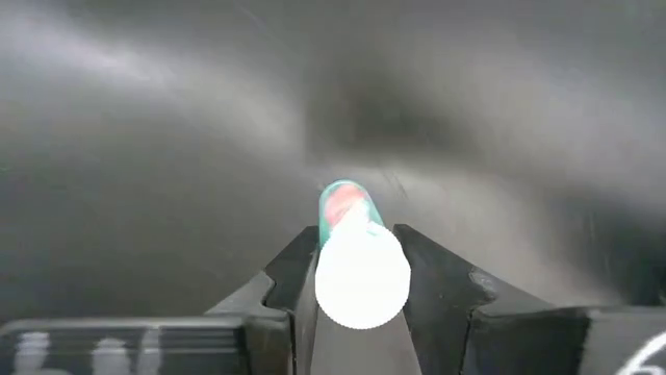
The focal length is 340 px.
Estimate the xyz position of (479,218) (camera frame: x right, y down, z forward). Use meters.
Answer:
(0.096, 0.022, 0.219)

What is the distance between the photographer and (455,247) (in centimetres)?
22.7

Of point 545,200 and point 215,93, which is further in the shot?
point 215,93

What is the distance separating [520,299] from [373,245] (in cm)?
3.4

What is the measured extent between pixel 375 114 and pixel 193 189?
5.84 inches

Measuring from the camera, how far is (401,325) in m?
0.25

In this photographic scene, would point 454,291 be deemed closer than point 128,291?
Yes

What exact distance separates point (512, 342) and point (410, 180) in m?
0.18

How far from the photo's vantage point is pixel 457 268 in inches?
2.92

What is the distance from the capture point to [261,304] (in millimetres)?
61

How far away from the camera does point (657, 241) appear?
0.20 m

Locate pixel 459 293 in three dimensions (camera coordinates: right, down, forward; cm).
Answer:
(2.4, 2.1, 6.4)

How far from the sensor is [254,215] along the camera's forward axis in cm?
25.3

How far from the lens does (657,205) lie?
19.5 centimetres

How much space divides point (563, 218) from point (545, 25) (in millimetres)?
114

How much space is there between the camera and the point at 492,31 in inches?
7.54

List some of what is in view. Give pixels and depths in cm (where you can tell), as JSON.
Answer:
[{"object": "white cap", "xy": [361, 275], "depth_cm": 8.4}, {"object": "small medicine bottle", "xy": [347, 204]}]

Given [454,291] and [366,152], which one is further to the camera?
[366,152]
